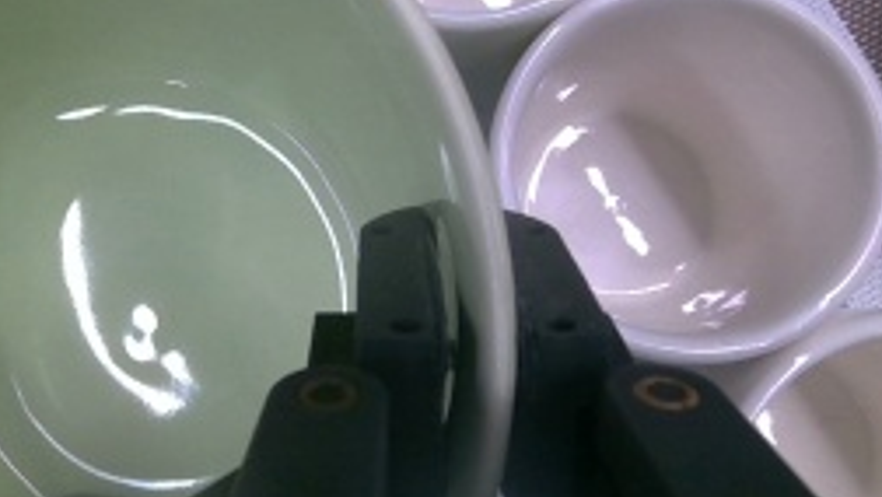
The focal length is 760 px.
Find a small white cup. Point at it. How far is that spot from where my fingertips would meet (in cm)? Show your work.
Where the fingertips would meet: pixel (446, 270), depth ≈ 11.2 cm
Small white cup: pixel (694, 131), depth ≈ 17.1 cm
Ahead = object depth - fingertip depth = 17.1 - 11.2 = 5.9 cm
Right of the fingertips ≈ 6.1 cm
Down from the fingertips ≈ -2.8 cm
Straight-line distance = √(ahead² + right² + down²) = √(5.9² + 6.1² + (-2.8)²) = 8.9 cm
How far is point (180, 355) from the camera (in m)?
0.17
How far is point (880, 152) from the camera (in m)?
0.12
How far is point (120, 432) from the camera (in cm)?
17.1
